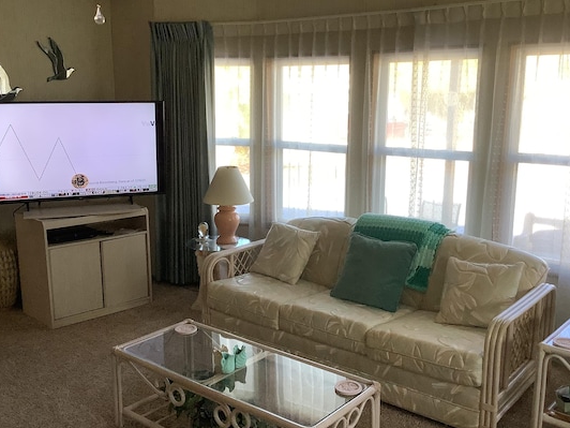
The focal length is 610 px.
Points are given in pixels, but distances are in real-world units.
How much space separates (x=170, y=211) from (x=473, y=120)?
2582 mm

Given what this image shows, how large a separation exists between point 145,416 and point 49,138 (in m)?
2.31

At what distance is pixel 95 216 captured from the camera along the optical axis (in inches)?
180

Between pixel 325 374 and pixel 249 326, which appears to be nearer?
pixel 325 374

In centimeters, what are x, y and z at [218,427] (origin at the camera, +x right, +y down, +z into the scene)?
(-30, 95, 271)

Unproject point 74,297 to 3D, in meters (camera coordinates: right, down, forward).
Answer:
(-1.55, 0.61, 4.49)

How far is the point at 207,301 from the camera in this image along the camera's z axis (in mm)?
4068

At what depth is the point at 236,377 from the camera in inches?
111

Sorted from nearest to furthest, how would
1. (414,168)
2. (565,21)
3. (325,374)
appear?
(325,374)
(565,21)
(414,168)

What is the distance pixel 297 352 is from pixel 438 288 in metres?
0.90

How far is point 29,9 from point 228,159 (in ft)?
6.41

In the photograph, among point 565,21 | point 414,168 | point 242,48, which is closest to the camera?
point 565,21

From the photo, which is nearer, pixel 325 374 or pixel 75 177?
pixel 325 374

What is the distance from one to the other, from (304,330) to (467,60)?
1.91m

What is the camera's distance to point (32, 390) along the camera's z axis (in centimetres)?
346

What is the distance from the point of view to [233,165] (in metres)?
4.95

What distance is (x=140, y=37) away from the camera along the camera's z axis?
510 centimetres

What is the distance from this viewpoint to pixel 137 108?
15.3ft

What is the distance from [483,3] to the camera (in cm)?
363

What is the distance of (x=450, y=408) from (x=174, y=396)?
1329mm

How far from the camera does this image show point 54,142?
4471 mm

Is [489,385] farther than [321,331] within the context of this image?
No

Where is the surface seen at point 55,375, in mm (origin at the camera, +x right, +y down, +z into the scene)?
(-1370, 965, 3638)
